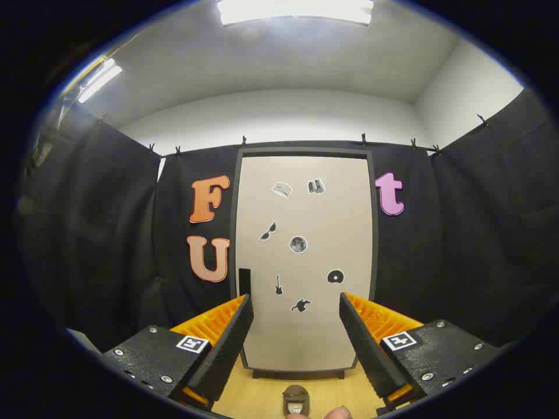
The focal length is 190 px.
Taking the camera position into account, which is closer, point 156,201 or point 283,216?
point 283,216

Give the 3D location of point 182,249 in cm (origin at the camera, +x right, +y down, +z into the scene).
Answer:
(-56.2, 25.8, 97.6)

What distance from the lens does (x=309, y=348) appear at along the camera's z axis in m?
0.390

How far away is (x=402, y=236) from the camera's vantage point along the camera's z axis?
33.57 inches

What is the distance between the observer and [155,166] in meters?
1.092

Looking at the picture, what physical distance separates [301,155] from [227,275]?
2.563 feet

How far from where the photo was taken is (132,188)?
0.908m

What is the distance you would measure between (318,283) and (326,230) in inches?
5.89

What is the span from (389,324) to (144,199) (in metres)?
1.294

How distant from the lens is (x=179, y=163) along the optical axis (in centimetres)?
110.9

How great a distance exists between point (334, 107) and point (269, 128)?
1.956 ft

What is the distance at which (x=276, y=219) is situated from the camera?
1.526ft

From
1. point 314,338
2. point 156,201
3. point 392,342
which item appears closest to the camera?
point 392,342

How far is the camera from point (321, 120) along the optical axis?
1326mm

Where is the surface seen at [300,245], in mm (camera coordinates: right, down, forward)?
(50, 98, 447)

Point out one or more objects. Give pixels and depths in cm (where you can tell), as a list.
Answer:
- small square marker (193, 343): 6.2 cm
- shoe cabinet (240, 233): 46.9 cm
- person (337, 413)

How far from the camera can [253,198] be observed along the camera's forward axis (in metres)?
0.480

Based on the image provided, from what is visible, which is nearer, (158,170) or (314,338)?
(314,338)
